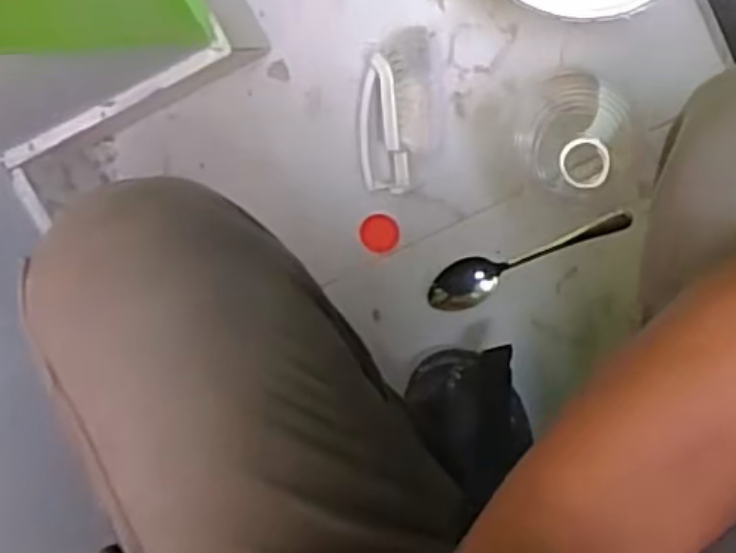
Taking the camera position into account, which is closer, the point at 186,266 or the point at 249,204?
the point at 186,266

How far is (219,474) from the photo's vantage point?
0.434m

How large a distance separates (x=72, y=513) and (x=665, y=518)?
0.371 m

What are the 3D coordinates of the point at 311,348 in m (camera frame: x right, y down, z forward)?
(-0.026, 0.035, 0.461)

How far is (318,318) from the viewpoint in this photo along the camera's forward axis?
1.548 ft

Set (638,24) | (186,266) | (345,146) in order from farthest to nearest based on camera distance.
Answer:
(345,146) > (638,24) > (186,266)

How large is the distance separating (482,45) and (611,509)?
439 mm

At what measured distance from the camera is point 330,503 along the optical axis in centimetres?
45.7

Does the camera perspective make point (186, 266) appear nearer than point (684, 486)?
No

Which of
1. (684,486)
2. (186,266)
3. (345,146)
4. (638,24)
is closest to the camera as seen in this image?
(684,486)

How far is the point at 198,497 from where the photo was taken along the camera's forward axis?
1.422 feet

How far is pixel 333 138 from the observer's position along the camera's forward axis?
700 mm

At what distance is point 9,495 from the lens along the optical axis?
522mm

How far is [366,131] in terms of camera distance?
0.675 meters

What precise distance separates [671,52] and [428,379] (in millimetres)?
324

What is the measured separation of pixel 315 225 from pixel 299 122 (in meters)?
0.084

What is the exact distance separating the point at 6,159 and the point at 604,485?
1.639ft

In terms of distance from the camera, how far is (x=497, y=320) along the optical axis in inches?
28.15

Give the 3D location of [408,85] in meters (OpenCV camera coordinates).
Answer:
(0.030, -0.142, 0.633)

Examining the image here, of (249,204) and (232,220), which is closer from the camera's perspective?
(232,220)

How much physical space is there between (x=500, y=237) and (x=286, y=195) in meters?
0.177

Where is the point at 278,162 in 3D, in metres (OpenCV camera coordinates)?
(-0.068, -0.094, 0.715)

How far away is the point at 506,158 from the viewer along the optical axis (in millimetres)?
674
